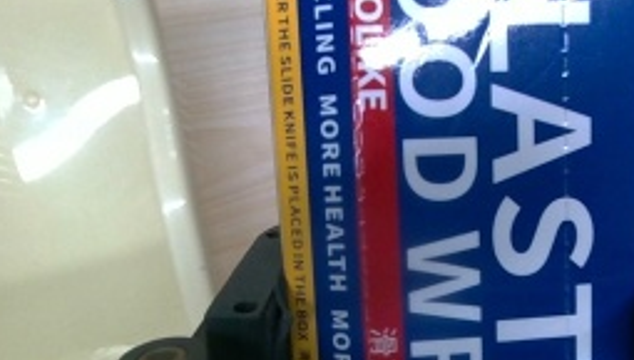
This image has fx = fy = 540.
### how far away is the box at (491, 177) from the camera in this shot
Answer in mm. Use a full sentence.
The box at (491, 177) is at a depth of 72 mm.

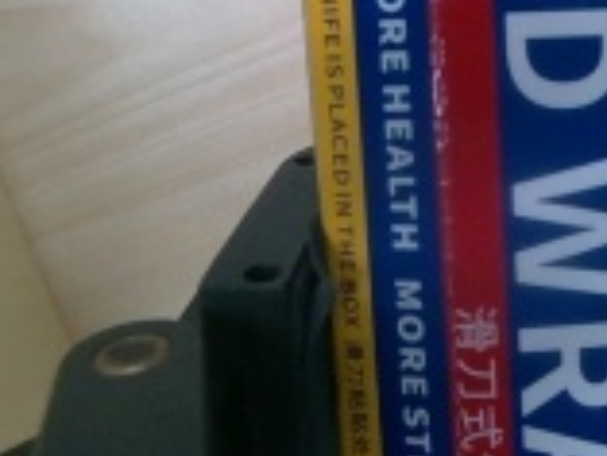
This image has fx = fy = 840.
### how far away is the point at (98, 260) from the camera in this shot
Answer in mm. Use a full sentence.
The point at (98, 260) is at a depth of 303 mm.

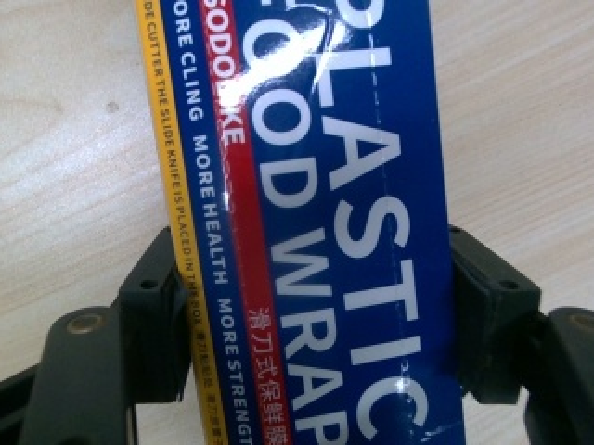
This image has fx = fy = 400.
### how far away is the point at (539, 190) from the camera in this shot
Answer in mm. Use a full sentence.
The point at (539, 190) is at a depth of 145 mm.

